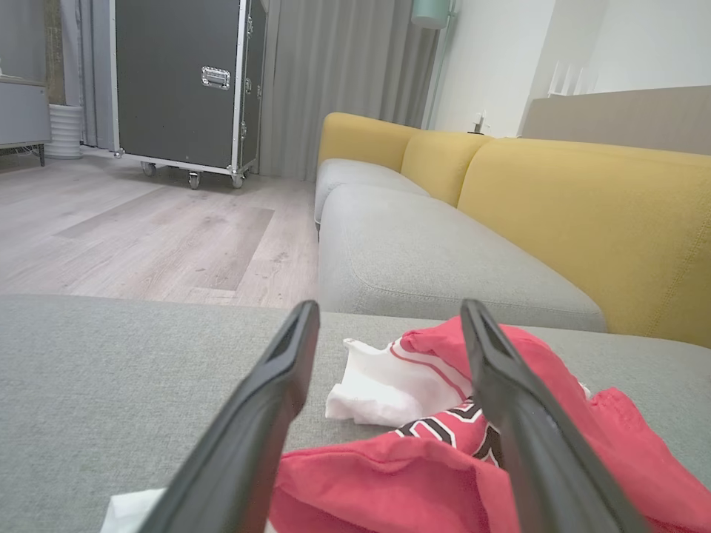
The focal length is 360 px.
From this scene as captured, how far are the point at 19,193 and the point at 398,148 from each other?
2.18m

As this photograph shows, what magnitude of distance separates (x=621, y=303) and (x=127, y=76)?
8.784 feet

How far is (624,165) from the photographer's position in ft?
2.59

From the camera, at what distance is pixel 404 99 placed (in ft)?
11.35

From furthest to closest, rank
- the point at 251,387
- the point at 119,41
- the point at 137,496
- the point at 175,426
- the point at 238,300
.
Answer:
the point at 119,41
the point at 238,300
the point at 175,426
the point at 137,496
the point at 251,387

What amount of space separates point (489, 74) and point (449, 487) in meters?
2.52

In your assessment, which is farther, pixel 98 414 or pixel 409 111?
pixel 409 111

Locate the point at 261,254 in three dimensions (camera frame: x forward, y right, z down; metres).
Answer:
(1.584, -0.399, -0.051)

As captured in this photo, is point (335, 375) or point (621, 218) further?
point (621, 218)

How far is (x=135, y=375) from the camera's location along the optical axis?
27.1 cm

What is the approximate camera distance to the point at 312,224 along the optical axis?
2163 millimetres

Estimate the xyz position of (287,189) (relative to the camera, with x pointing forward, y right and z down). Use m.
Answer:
(3.013, -0.542, -0.619)

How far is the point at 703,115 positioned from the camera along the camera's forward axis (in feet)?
2.89

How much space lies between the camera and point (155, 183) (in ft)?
7.92

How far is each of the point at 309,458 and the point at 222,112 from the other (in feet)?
8.27

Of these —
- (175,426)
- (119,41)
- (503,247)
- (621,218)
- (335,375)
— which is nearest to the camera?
(175,426)

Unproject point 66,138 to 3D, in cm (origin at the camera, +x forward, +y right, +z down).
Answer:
(261.3, -198.2, -88.2)

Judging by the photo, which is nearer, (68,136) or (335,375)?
(335,375)

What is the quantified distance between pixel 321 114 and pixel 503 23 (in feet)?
5.86

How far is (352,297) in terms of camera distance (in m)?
0.63

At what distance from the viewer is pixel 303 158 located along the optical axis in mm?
3540

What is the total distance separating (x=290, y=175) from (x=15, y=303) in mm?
3358

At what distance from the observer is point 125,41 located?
7.035ft
